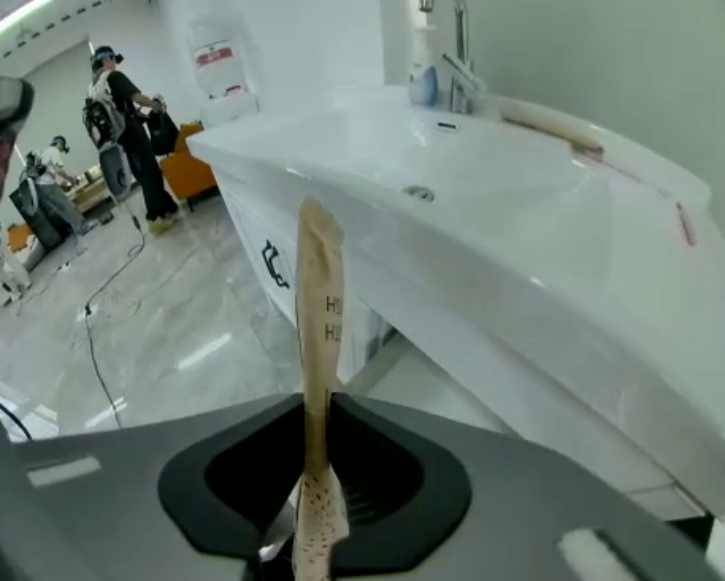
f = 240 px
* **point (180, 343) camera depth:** 36 inches
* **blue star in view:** no
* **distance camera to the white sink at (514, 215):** 15 inches
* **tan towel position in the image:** no tan towel visible
